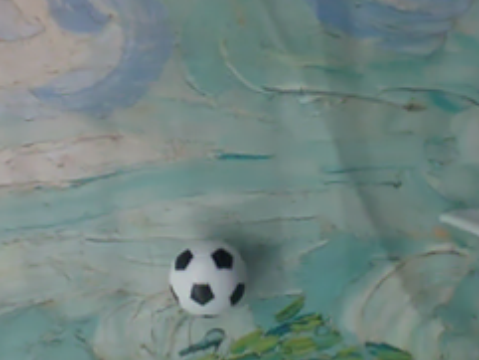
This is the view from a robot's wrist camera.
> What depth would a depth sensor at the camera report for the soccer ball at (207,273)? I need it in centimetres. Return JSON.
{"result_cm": 38.3}
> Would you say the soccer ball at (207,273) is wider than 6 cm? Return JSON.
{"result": false}
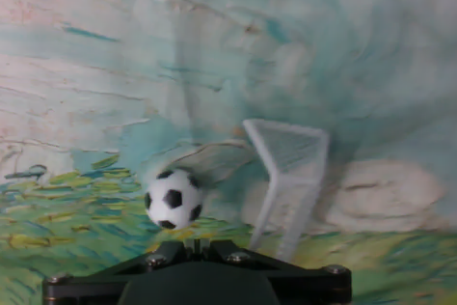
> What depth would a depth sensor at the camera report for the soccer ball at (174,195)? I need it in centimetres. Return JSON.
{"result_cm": 25.5}
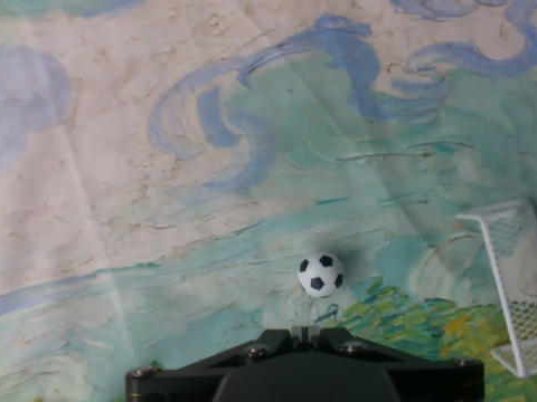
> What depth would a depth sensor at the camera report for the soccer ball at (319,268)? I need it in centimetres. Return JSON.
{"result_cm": 36.0}
